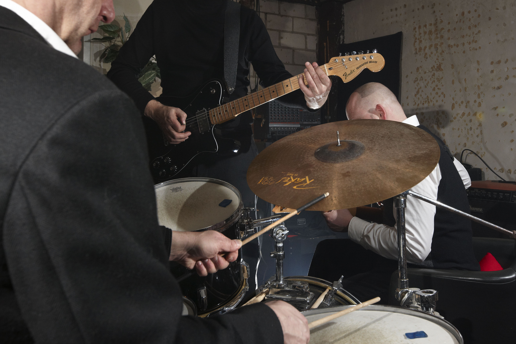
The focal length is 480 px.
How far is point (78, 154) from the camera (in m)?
0.599
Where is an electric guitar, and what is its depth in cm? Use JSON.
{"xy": [220, 112], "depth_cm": 165.5}
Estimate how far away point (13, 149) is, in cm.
58.1
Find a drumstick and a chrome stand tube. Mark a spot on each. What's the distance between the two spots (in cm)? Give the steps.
Drumstick: at (269, 227), depth ≈ 99.6 cm
Chrome stand tube: at (402, 251), depth ≈ 116.5 cm
Difference across the image ≈ 33.8 cm
Depth difference = 116.5 - 99.6 = 16.9 cm
Straight-line distance = √(difference across the image² + depth difference²) = √(33.8² + 16.9²) = 37.8 cm
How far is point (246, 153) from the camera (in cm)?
167.6
